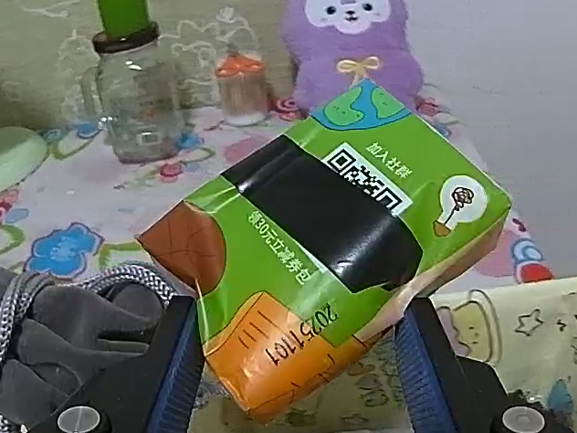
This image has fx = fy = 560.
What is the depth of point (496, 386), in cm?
8.4
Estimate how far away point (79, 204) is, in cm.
52.9
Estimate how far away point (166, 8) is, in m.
0.654
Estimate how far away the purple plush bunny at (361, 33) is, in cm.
60.7
